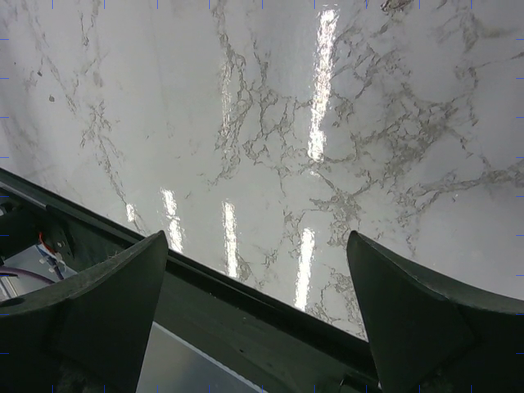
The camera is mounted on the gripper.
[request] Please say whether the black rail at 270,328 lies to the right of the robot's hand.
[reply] yes
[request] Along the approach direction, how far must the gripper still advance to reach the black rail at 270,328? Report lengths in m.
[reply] 0.022
